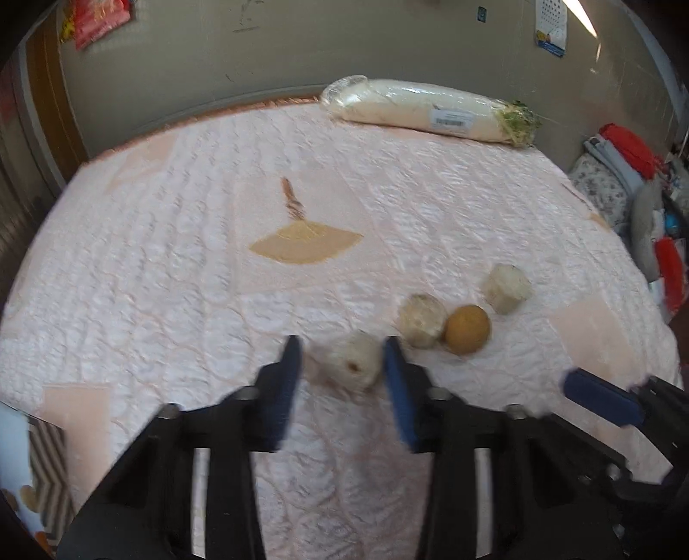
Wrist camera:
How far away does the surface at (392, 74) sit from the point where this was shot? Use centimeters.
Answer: Around 47.4cm.
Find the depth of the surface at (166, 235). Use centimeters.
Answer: Depth: 18.0cm.
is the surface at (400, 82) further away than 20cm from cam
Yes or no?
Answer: Yes.
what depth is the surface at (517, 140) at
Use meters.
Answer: That's 0.287m.
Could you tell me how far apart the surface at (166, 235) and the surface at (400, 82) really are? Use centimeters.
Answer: Straight line: 31.2cm.
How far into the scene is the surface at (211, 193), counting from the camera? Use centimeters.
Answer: Around 21.1cm.
